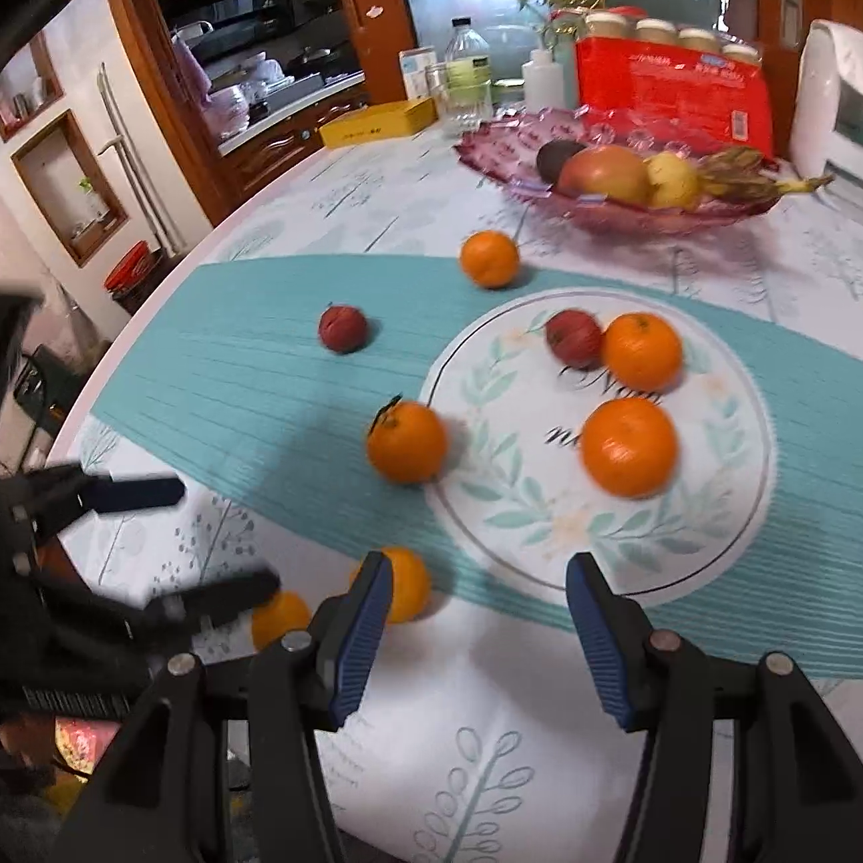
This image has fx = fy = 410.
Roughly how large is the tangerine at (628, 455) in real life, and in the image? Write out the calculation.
Real span ≈ 4.4 cm
Opposite edges: (628, 397), (628, 497)
Span in the image = 497 − 397 = 100 px
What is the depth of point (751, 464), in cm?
18.4
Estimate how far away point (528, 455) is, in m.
0.204
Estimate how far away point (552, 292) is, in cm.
26.1
